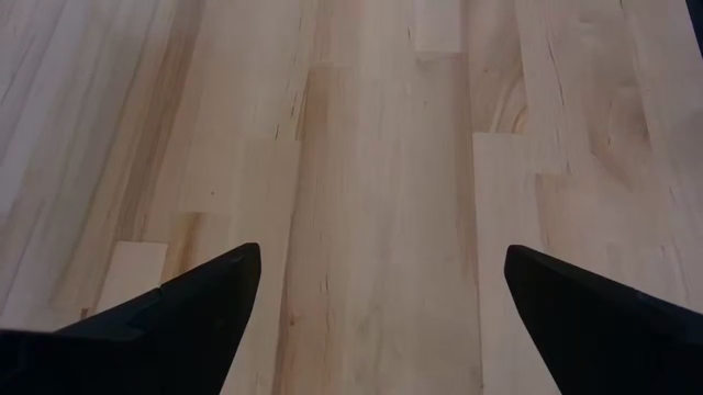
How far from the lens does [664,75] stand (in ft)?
1.000

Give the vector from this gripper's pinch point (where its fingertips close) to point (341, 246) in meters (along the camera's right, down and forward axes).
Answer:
(-0.020, 0.015, 0.156)

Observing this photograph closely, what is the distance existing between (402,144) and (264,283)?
6.02 inches

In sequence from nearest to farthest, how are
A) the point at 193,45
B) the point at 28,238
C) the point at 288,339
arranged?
the point at 288,339, the point at 28,238, the point at 193,45

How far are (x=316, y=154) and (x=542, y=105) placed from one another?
0.638 feet

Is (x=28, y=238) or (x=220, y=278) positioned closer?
(x=220, y=278)

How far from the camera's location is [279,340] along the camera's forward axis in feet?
0.803

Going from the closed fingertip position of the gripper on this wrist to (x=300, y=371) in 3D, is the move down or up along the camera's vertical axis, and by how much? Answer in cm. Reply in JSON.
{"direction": "down", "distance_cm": 9.6}

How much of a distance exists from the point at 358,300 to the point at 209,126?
0.625ft

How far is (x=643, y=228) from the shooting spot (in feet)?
0.859

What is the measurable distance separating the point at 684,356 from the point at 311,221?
23.2 cm

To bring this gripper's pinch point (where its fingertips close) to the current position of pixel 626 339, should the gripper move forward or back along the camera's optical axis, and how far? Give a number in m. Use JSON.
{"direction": "back", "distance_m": 0.044}

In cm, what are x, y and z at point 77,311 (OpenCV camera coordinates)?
(-20.0, 8.0, 25.5)

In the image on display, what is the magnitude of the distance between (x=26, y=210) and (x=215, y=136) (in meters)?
0.159

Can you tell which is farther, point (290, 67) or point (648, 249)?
point (290, 67)

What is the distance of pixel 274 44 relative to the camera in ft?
1.078

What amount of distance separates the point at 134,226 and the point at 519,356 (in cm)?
29.6

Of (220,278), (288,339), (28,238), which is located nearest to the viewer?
(220,278)

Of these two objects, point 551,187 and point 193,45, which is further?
point 193,45

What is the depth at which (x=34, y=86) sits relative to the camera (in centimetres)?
32.2

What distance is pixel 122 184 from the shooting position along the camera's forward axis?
286 millimetres

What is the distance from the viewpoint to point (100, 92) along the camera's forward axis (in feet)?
1.040

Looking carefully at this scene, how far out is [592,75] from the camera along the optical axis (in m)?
0.307

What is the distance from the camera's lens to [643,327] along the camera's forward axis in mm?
63

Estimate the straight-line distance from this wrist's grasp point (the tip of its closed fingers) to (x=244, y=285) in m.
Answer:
0.042

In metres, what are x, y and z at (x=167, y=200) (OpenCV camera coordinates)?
(-0.148, -0.001, 0.281)

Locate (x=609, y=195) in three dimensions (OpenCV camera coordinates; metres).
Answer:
(0.197, -0.004, 0.271)
